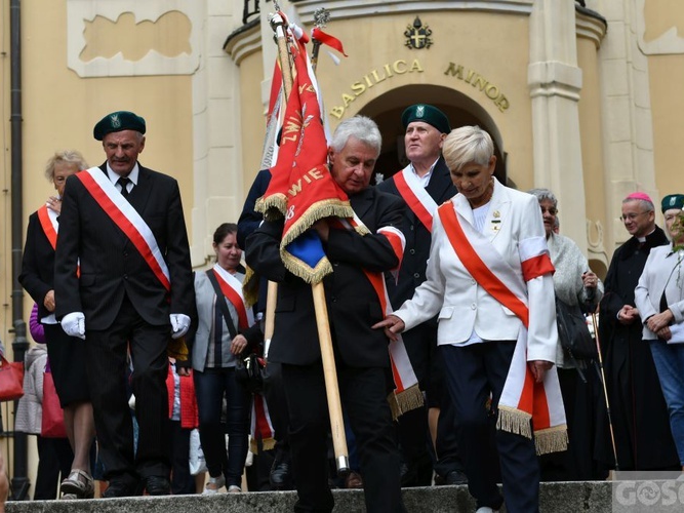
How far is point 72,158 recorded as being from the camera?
16842 mm

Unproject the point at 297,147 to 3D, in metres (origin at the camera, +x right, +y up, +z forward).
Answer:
(-0.23, 0.56, 13.90)

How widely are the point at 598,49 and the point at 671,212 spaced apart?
43.2 feet

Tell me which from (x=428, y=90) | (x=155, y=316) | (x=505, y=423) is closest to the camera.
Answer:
(x=505, y=423)

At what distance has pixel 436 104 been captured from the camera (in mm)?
31223

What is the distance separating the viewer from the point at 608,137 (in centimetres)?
3183

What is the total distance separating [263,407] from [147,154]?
14.4 meters

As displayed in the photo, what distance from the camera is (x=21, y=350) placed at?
28732mm

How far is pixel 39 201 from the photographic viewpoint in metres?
32.3

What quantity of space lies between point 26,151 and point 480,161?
2040 centimetres

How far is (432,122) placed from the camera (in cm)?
1563

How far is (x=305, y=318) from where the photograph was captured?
40.8 feet

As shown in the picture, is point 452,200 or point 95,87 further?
point 95,87

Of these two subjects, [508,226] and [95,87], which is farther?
[95,87]

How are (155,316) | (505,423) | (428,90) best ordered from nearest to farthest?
(505,423) < (155,316) < (428,90)

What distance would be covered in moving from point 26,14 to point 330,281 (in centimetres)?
2104

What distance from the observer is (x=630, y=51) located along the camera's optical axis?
31.9m

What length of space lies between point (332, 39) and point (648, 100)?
1688 centimetres

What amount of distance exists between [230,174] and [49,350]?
1635 centimetres

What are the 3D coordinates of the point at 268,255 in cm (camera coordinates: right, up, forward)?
(-35, 0, 1264)

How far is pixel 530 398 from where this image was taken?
12.4 m

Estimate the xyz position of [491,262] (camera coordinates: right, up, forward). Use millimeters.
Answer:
(701, -26, 12607)

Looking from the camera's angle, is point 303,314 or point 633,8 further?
point 633,8
